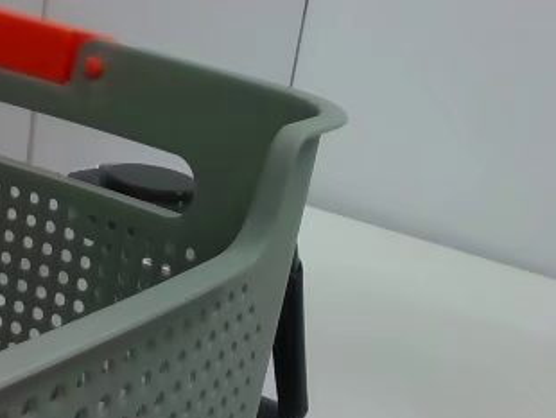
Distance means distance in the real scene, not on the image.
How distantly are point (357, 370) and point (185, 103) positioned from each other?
27.3 centimetres

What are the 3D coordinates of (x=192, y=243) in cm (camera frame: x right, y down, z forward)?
(-3.4, 1.4, 44.0)

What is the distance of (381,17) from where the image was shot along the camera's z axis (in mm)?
945

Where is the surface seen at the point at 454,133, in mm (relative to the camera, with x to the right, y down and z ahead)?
(152, -65, 941)

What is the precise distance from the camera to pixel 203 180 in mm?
433

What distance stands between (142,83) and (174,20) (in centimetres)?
33.7

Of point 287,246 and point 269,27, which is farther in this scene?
point 269,27

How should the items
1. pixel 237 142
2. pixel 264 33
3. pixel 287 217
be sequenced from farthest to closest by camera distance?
pixel 264 33 → pixel 237 142 → pixel 287 217

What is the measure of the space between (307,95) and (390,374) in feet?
0.953

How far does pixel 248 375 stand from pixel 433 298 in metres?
0.442

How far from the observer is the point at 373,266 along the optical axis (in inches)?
33.30

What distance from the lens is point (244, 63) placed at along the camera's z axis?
0.886 m

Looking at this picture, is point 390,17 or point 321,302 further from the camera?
point 390,17

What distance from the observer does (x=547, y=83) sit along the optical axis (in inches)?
35.49

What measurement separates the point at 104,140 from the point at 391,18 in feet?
1.048

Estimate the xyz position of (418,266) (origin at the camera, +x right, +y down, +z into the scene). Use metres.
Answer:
(0.112, 0.046, 0.871)

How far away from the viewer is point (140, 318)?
0.265 metres

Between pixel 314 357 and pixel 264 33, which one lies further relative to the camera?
pixel 264 33

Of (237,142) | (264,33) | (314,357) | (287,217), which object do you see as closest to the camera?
(287,217)

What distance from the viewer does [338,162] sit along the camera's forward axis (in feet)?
3.244

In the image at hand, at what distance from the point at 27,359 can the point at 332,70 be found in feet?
2.505

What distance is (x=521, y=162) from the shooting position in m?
0.924

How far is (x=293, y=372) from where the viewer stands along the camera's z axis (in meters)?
0.514
